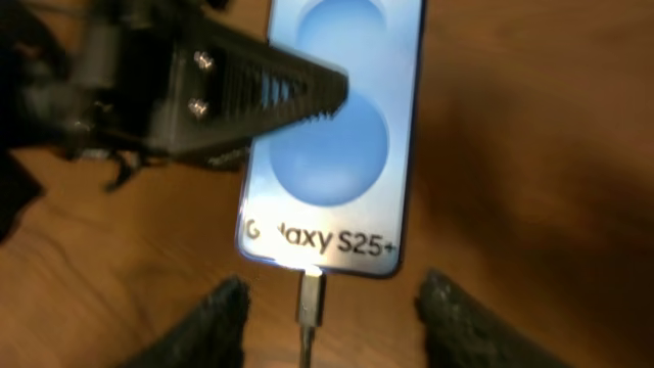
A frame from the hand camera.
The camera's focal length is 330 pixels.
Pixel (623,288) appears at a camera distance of 10.0 in.
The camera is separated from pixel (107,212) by 17.9 in.
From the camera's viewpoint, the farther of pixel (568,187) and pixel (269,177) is pixel (568,187).
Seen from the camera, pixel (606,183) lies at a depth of 11.5 in.
